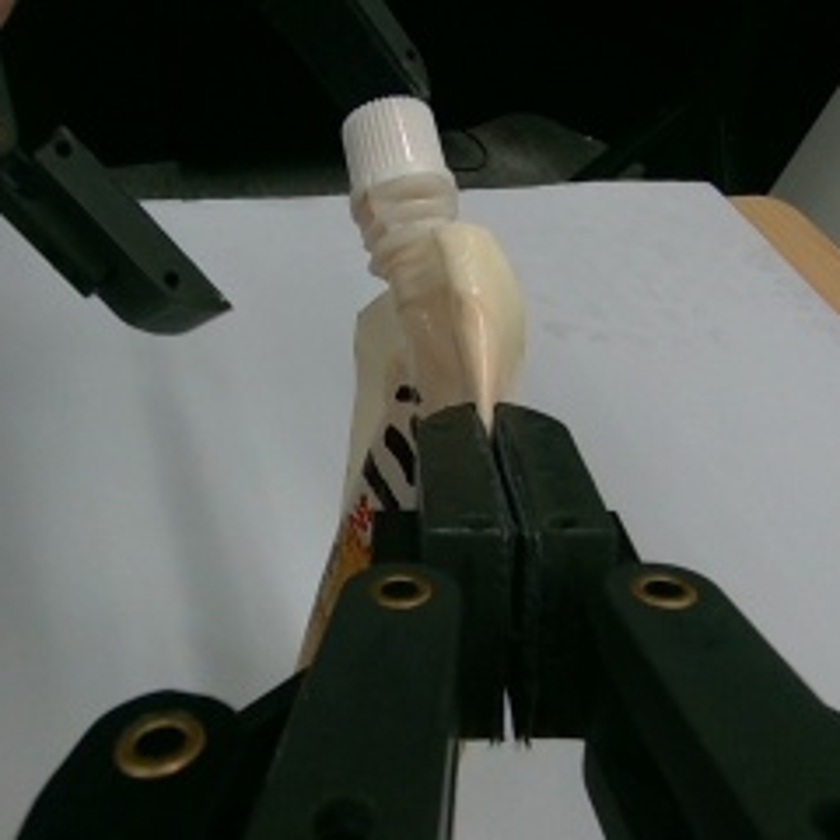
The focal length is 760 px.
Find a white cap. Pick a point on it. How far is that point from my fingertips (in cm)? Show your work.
Where the fingertips would meet: pixel (478, 463), depth ≈ 11.2 cm
White cap: pixel (390, 138), depth ≈ 13.0 cm
Forward = object depth - fingertip depth = 13.0 - 11.2 = 1.8 cm
Right of the fingertips ≈ -1.4 cm
Down from the fingertips ≈ -5.5 cm
Straight-line distance = √(forward² + right² + down²) = √(1.8² + (-1.4)² + (-5.5)²) = 6.0 cm
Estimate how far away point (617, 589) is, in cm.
7.1
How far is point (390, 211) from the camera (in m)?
0.127
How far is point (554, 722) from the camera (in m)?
0.079
